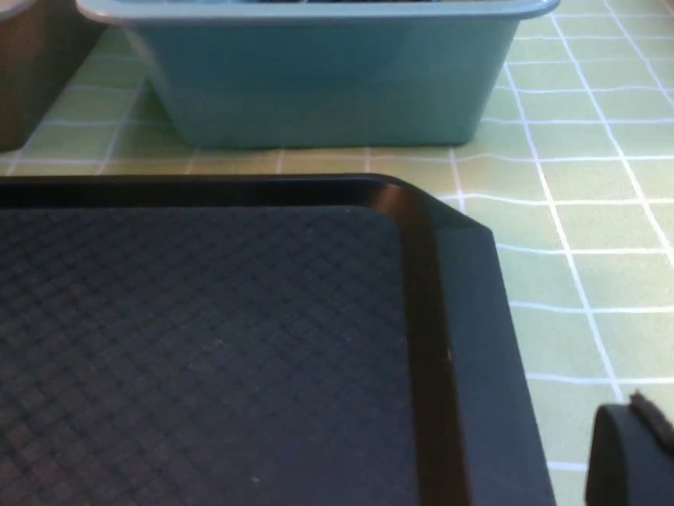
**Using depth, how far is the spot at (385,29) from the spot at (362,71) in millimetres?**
26

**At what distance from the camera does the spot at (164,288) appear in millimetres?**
310

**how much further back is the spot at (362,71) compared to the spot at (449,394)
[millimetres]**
99

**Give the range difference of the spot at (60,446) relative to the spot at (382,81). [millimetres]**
-86

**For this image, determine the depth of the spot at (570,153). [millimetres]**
369

